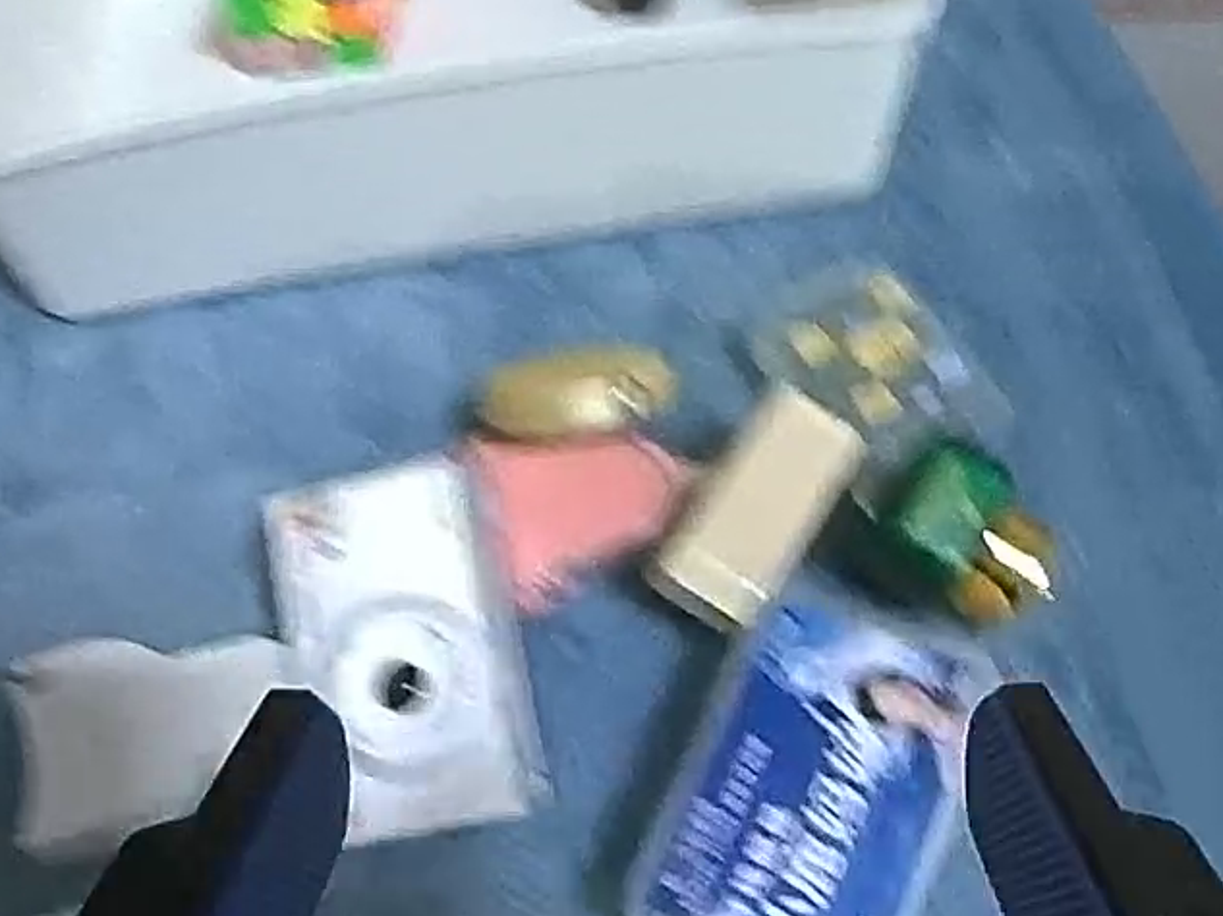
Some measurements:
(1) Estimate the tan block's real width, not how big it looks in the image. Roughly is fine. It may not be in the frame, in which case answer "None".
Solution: Roughly 3 centimeters
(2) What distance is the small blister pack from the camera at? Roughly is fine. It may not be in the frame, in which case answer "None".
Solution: Roughly 31 centimeters
